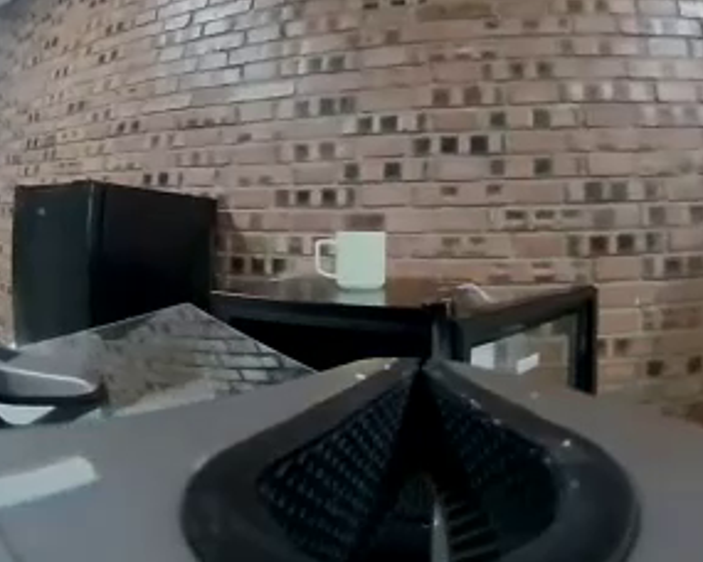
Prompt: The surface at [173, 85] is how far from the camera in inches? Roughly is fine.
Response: 43 inches.

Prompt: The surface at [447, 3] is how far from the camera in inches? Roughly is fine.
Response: 30 inches.

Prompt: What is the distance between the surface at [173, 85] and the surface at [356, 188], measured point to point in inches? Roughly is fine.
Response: 29 inches.

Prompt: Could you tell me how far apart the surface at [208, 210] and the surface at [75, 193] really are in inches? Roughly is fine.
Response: 14 inches.

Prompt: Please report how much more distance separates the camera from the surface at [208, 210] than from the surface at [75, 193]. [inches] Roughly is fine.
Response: 12 inches.

